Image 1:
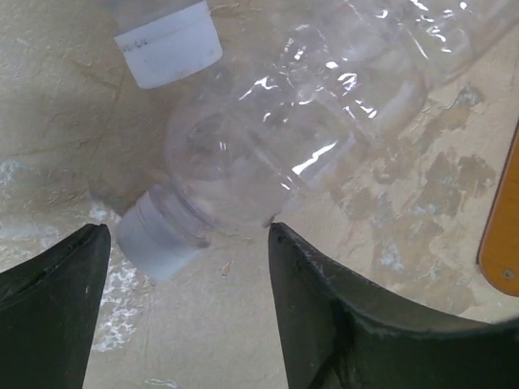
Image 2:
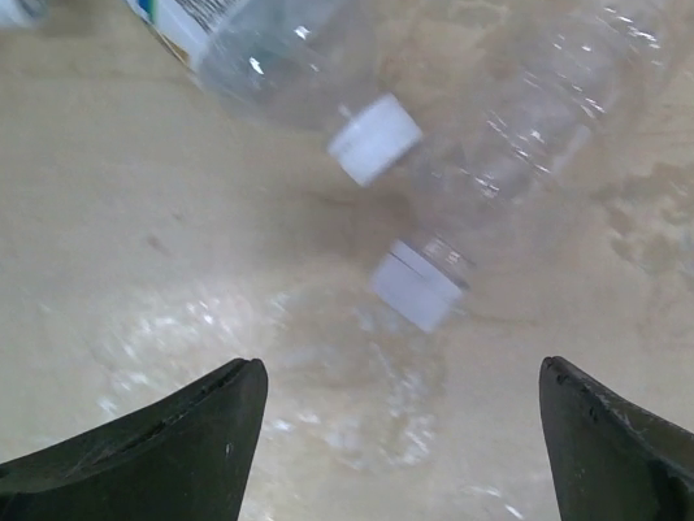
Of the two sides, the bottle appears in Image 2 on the right.
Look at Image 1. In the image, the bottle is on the right.
